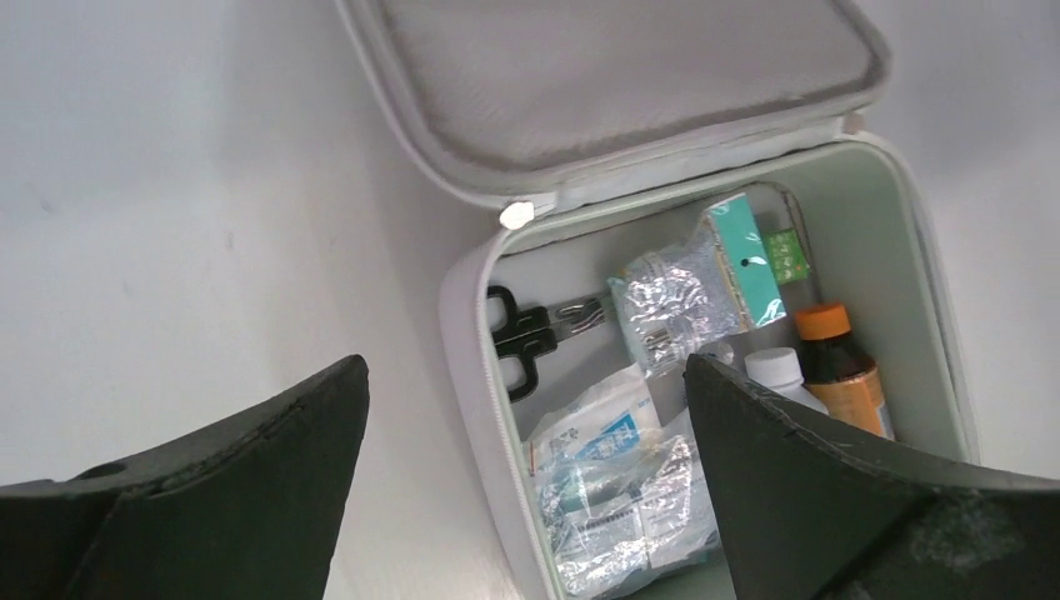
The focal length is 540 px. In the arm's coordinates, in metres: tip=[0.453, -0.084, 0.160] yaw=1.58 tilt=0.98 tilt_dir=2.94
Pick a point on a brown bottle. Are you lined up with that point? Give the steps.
Brown bottle: at (840, 371)
Where the gripper would land if lowered vertically: (480, 359)
Error right in the picture ≈ 0.223 m
Error up in the picture ≈ -0.012 m
Picture right, in the arm's axes = (cos(yaw), sin(yaw)) = (cos(1.58), sin(1.58)) = (-0.009, 1.000)
Picture up, in the arm's axes = (-sin(yaw), cos(yaw)) = (-1.000, -0.009)
Move = error right × picture right + error up × picture up = 0.223 × (-0.009, 1.000) + (-0.012) × (-1.000, -0.009) = (0.010, 0.223) m
New position = tip + move = (0.453, -0.084) + (0.010, 0.223) = (0.463, 0.139) m
Distance to move = √(0.010² + 0.223²) = 0.223 m
Lined up (within 0.02 m)? 0.223 ≥ 0.02, so no
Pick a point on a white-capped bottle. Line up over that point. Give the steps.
White-capped bottle: at (774, 369)
Where the gripper would land if lowered vertically: (480, 359)
Error right in the picture ≈ 0.180 m
Error up in the picture ≈ -0.010 m
Picture right, in the arm's axes = (cos(yaw), sin(yaw)) = (cos(1.58), sin(1.58)) = (-0.009, 1.000)
Picture up, in the arm's axes = (-sin(yaw), cos(yaw)) = (-1.000, -0.009)
Move = error right × picture right + error up × picture up = 0.180 × (-0.009, 1.000) + (-0.010) × (-1.000, -0.009) = (0.008, 0.180) m
New position = tip + move = (0.453, -0.084) + (0.008, 0.180) = (0.461, 0.096) m
Distance to move = √(0.008² + 0.180²) = 0.180 m
Already lined up (within 0.02 m)? 0.180 ≥ 0.02, so no
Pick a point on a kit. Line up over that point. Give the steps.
Kit: at (620, 119)
Where the gripper would land if lowered vertically: (480, 359)
Error right in the picture ≈ 0.056 m
Error up in the picture ≈ 0.097 m
Picture right, in the arm's axes = (cos(yaw), sin(yaw)) = (cos(1.58), sin(1.58)) = (-0.009, 1.000)
Picture up, in the arm's axes = (-sin(yaw), cos(yaw)) = (-1.000, -0.009)
Move = error right × picture right + error up × picture up = 0.056 × (-0.009, 1.000) + 0.097 × (-1.000, -0.009) = (-0.098, 0.055) m
New position = tip + move = (0.453, -0.084) + (-0.098, 0.055) = (0.355, -0.029) m
Distance to move = √((-0.098)² + 0.055²) = 0.112 m
Already lined up (within 0.02 m)? 0.112 ≥ 0.02, so no
